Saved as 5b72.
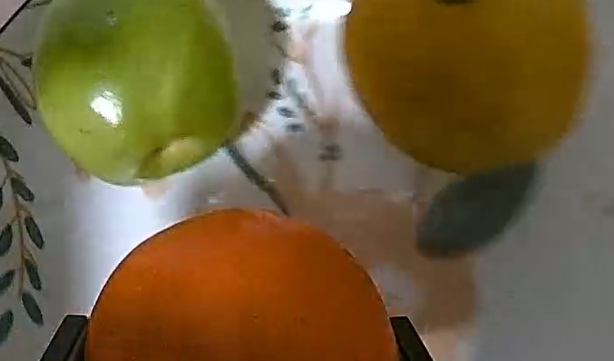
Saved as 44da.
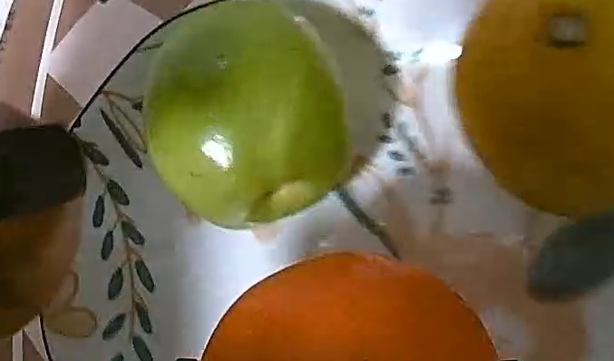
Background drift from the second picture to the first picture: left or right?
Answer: Left.
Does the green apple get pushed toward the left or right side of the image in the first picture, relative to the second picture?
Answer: Left.
